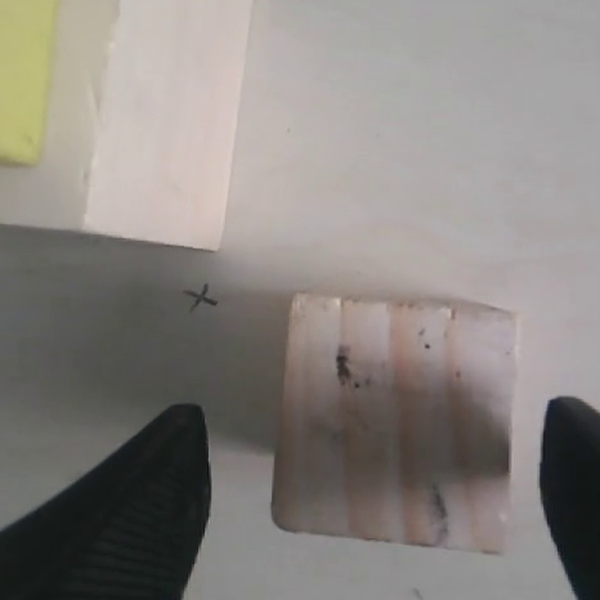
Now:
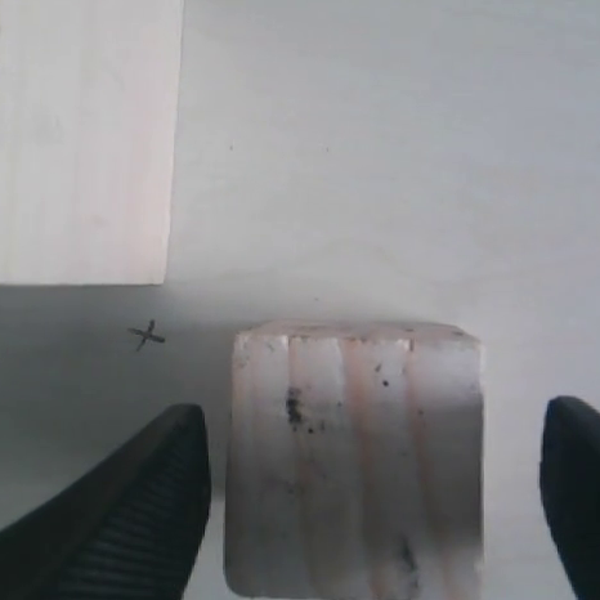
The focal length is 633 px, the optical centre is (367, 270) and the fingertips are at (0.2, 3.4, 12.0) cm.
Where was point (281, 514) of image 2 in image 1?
[326, 458]
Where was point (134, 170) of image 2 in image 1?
[204, 145]
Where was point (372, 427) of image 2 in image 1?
[412, 385]
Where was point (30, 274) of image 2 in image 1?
[122, 228]
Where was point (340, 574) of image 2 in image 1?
[377, 516]
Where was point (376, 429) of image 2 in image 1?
[416, 387]
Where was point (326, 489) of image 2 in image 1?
[367, 438]
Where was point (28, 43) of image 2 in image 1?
[139, 26]
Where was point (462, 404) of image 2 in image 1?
[497, 369]
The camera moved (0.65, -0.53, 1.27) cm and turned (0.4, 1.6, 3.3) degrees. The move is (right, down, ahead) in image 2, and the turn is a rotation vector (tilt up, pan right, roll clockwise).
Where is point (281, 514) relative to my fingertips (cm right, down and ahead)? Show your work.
Same point in image 1: (326, 458)
Lens distortion: small
With the camera's turn undone = (326, 458) rotated by (-0.4, -1.6, -3.3) degrees = (319, 466)
Shift in y = 466 - 514 = -48 px
Pixels from centre = 466 - 270 = 196 px
Depth = (focal length · move down - pixels from centre · move ahead) / shift = (633 · (-0.53) - 196 · 1.27) / (-48) = (-335.49 - 248.92) / (-48) = -584.41 / (-48) = 12.2 cm
Right of the camera = (x - centre x) · depth / focal length = (281 - 367) · 12.2 / 633 = -1.7 cm
Down from the camera = (y - centre y) · depth / focal length = (514 - 270) · 12.2 / 633 = 4.7 cm
From the fingertips = (right, down, depth) - fingertips = (-1.7, 4.7, 12.2) - (0.2, 3.4, 12.0) = (-1.9, 1.3, 0.2) cm
Between the fingers? maybe
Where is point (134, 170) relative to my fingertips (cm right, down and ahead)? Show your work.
Same point in image 1: (204, 145)
Lens distortion: small
With the camera's turn undone = (204, 145) rotated by (-0.4, -1.6, -3.3) degrees = (178, 159)
Shift in x = 178 - 134 = 44 px
Pixels from centre = 178 - 367 = -189 px
Depth = (focal length · move right - pixels from centre · move ahead) / shift = (633 · 0.65 - (-189) · 1.27) / 44 = (411.45 - (-240.03)) / 44 = 651.48 / 44 = 14.8 cm
Right of the camera = (x - centre x) · depth / focal length = (134 - 367) · 14.8 / 633 = -5.4 cm
Down from the camera = (y - centre y) · depth / focal length = (170 - 270) · 14.8 / 633 = -2.3 cm
From the fingertips = (right, down, depth) - fingertips = (-5.4, -2.3, 14.8) - (0.2, 3.4, 12.0) = (-5.6, -5.7, 2.8) cm
Between the fingers? no
